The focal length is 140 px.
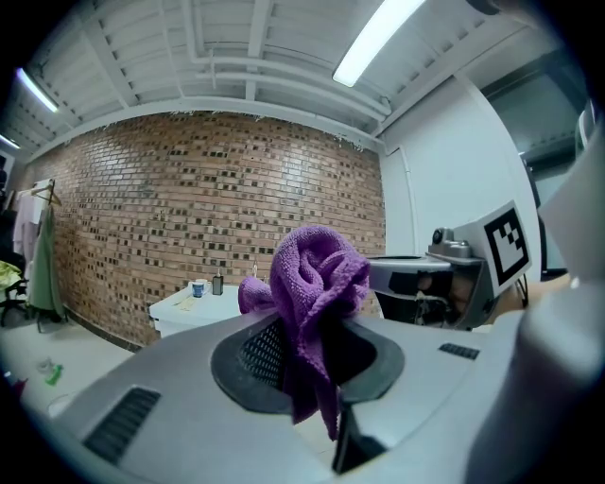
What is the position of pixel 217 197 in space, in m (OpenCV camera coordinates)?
(-0.676, -0.332, 1.006)

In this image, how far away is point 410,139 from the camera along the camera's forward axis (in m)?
1.11

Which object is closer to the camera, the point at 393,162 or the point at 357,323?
the point at 357,323

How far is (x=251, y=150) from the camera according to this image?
111.0 centimetres

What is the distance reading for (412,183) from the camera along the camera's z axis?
115.3 cm

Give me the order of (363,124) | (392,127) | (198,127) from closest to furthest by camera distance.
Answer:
(198,127), (392,127), (363,124)

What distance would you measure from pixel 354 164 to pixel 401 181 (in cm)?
54.0

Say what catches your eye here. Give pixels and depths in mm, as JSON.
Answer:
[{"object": "cloth", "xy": [312, 279], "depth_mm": 78}, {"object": "cabinet", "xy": [194, 307], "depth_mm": 600}]

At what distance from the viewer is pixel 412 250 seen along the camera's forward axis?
1.15 m

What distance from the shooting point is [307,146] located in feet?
4.20

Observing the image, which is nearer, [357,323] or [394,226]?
[357,323]

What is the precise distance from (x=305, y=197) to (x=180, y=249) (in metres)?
1.12

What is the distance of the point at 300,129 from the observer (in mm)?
1274

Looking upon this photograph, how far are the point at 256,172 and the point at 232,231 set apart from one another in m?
0.53

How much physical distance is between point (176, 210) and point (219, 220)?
0.39 m

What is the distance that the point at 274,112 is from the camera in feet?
3.79

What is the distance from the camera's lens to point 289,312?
0.241ft

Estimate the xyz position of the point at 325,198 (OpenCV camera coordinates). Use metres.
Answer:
(0.206, -0.381, 1.285)
